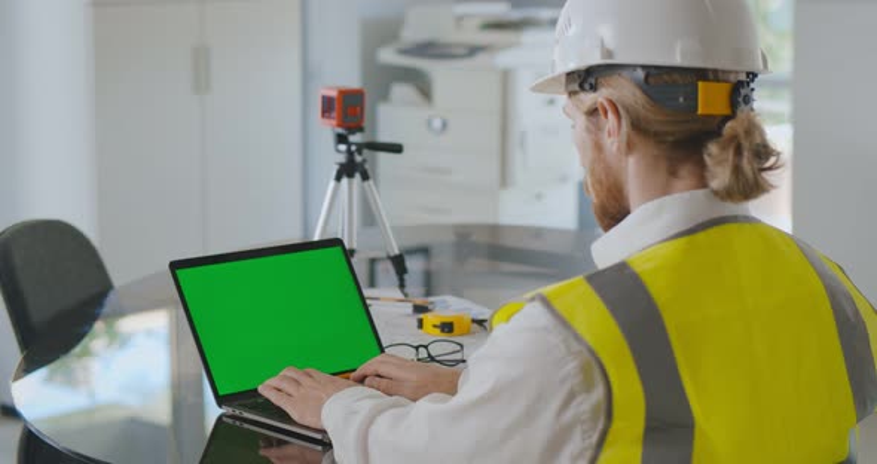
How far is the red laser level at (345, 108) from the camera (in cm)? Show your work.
Endpoints: (319, 108), (365, 108)
Real size ≈ 10.0 cm
Apparent size = 365 - 319 = 46 px
Focal length ≈ 1310 px
Depth = focal length · real size / apparent size = 1310 · 10.0 / 46 = 284.8 cm
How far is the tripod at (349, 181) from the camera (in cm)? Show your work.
Endpoints: (401, 144), (401, 294)
Real size ≈ 33.5 cm
Apparent size = 294 - 144 = 150 px
Depth = focal length · real size / apparent size = 1310 · 33.5 / 150 = 292.6 cm
